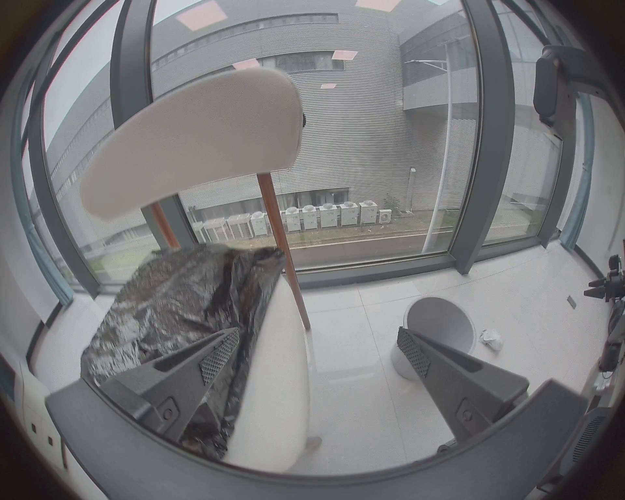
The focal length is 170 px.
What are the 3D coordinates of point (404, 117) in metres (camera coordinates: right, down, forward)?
(0.351, -0.512, 0.494)

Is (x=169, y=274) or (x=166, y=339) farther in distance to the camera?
(x=169, y=274)

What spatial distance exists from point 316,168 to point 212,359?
2.180 ft

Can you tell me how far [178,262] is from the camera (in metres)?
0.261

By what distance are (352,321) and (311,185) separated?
0.593m

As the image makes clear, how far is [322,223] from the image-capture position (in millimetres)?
766

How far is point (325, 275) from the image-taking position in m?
0.866

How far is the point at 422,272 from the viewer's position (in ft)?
2.811

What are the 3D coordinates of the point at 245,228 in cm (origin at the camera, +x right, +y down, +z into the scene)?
(-31.3, -10.1, 74.9)

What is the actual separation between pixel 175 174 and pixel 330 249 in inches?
28.11

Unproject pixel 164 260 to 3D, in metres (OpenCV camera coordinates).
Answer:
(-0.288, 0.020, 0.264)

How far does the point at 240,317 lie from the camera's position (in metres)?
0.214

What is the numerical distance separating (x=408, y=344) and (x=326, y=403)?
1.860 ft

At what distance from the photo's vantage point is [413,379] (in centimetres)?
43.9

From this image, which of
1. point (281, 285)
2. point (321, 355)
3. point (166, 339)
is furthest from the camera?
point (321, 355)

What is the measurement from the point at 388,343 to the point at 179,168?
82.2 cm

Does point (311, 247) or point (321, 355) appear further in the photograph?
point (311, 247)

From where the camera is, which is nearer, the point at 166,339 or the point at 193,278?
the point at 166,339

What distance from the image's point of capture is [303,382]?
6.60 inches

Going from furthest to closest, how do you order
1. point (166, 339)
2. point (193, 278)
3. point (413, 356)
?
point (193, 278) → point (166, 339) → point (413, 356)

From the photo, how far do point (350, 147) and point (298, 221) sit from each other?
0.376 m

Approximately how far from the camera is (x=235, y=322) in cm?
20.9

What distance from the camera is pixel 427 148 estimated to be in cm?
56.6
